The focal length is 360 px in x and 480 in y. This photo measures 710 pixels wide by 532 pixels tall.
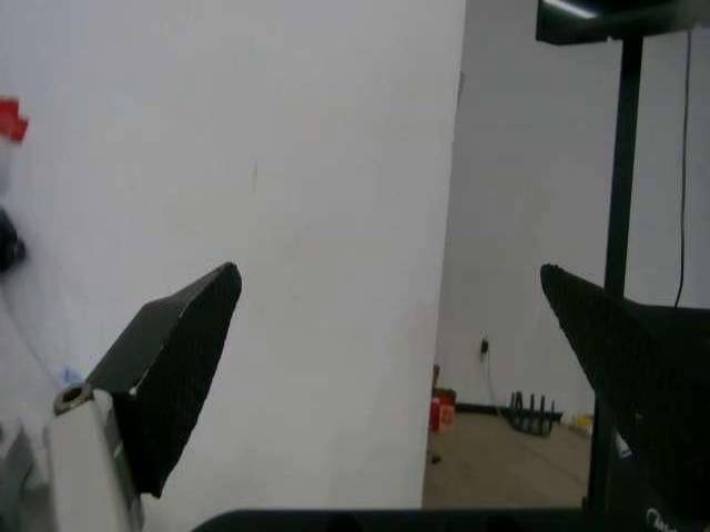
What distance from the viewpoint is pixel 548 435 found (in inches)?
91.90

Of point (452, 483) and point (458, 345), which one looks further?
point (458, 345)

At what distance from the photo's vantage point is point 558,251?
2.511 m

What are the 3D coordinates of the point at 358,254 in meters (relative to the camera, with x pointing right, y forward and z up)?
(0.012, 0.434, 0.013)

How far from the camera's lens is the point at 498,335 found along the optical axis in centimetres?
249.4

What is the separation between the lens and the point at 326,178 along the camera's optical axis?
425 mm

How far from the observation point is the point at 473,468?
5.524ft

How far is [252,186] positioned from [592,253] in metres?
2.808

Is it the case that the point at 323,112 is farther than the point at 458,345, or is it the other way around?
the point at 458,345

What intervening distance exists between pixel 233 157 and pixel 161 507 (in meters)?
0.300

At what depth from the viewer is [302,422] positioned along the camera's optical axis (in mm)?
419

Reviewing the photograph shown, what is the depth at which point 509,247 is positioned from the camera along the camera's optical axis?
2502 mm

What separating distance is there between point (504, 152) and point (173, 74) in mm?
2480

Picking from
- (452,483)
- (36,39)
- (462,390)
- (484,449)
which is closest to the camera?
(36,39)

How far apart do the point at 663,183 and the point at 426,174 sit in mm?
2702

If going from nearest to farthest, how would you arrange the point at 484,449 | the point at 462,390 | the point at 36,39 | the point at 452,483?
the point at 36,39 → the point at 452,483 → the point at 484,449 → the point at 462,390

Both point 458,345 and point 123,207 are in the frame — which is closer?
point 123,207

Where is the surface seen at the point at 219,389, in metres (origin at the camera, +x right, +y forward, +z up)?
(-0.145, 0.400, -0.101)

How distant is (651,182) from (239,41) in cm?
282.4

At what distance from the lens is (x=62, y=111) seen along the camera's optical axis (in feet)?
1.212

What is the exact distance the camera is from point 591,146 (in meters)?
2.518

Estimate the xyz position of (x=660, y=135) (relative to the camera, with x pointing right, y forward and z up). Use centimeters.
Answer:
(202.2, 227.6, 64.8)

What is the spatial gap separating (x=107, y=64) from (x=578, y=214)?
2.857 metres
